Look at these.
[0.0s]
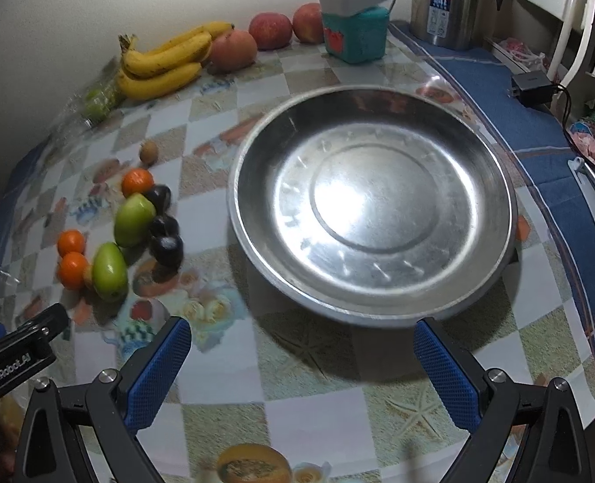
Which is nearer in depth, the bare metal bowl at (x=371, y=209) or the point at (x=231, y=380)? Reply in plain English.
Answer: The point at (x=231, y=380) sits closer.
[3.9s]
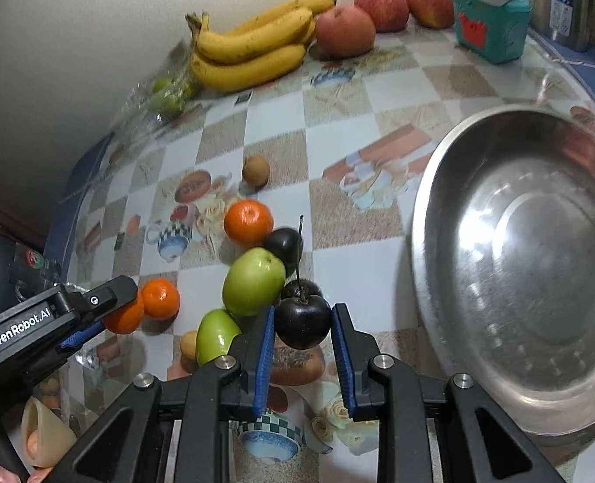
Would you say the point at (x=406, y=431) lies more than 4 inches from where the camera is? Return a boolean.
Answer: False
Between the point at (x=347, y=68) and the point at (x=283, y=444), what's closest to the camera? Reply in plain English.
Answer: The point at (x=283, y=444) is closer.
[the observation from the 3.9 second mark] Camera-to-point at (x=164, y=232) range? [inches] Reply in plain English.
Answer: Close to 10.4 inches.
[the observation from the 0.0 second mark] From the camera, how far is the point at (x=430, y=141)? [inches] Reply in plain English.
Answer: It's about 9.1 inches away.
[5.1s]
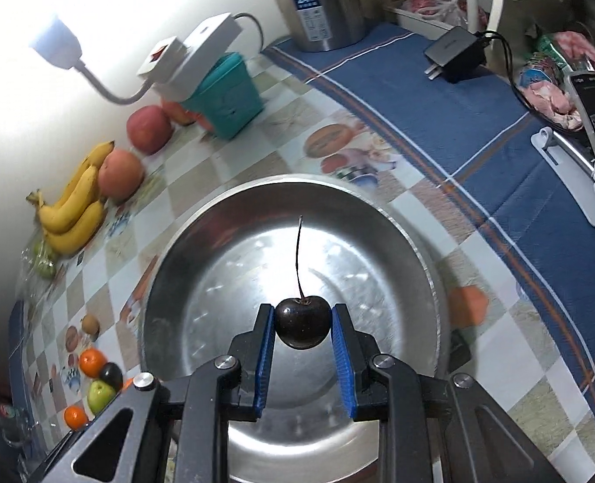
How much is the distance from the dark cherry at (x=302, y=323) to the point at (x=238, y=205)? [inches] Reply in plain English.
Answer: My estimate is 5.2 inches.
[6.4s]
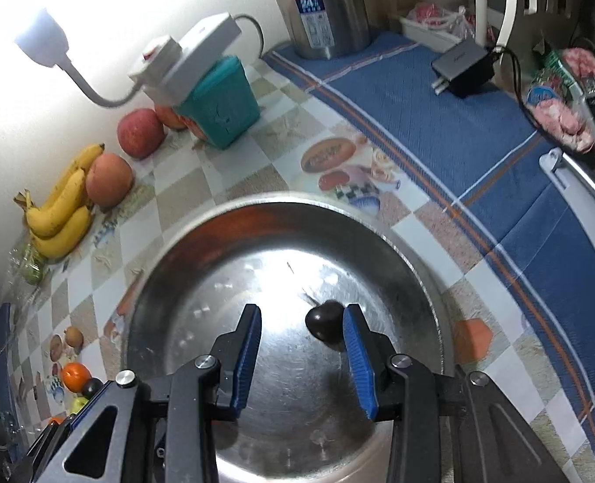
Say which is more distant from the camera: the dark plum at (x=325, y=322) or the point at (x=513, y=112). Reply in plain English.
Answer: That would be the point at (x=513, y=112).
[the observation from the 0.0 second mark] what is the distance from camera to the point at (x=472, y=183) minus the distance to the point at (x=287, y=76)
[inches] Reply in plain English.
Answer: That's about -4.4 inches.
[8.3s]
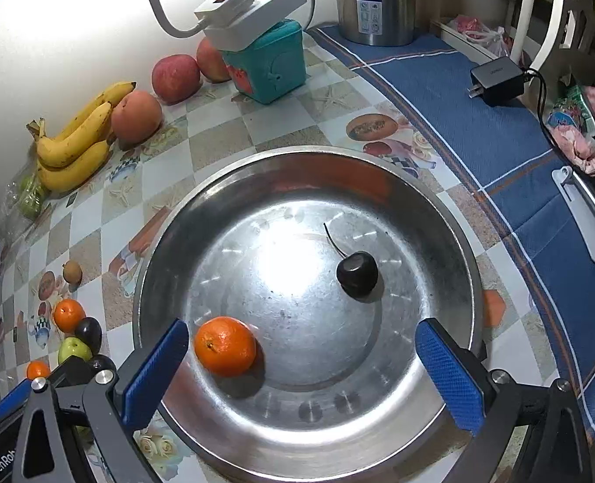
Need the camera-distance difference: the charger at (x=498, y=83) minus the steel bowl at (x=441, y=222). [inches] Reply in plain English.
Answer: 1.8 inches more distance.
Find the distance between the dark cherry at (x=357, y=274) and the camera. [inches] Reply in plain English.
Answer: The camera is 6.5 inches from the dark cherry at (x=357, y=274).
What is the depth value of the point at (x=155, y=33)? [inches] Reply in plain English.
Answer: Depth: 11.1 inches.
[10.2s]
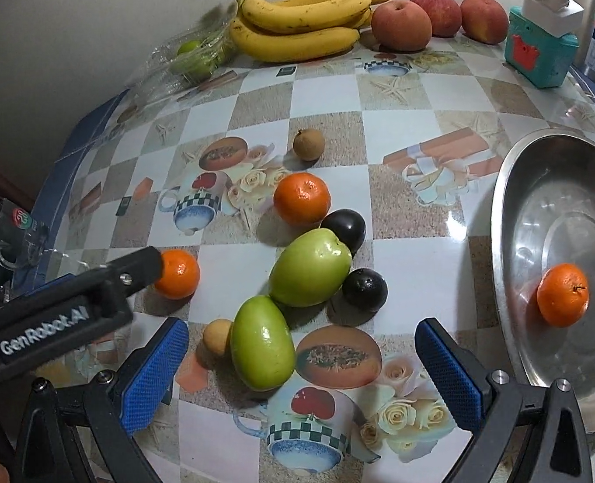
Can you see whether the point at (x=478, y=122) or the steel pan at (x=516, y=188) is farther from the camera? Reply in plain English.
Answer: The more distant is the point at (x=478, y=122).
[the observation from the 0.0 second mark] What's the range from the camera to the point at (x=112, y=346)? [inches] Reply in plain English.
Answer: The camera is 7.3 inches from the point at (x=112, y=346).
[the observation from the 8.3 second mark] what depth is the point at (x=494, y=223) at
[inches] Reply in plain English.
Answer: 7.1 inches from the camera.
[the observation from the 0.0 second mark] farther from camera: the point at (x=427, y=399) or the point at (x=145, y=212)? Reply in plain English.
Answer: I think the point at (x=145, y=212).
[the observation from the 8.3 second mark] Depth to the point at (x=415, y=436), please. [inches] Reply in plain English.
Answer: Approximately 4.2 inches.
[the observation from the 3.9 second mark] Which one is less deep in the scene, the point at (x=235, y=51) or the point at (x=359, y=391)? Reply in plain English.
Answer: Going with the point at (x=359, y=391).
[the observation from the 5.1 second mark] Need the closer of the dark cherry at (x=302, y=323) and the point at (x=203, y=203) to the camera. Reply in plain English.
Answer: Should be the dark cherry at (x=302, y=323).
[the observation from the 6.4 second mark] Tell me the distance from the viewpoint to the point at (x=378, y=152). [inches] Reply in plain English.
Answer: Roughly 8.7 inches.
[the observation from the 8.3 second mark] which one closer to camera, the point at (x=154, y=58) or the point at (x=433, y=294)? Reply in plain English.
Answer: The point at (x=433, y=294) is closer.
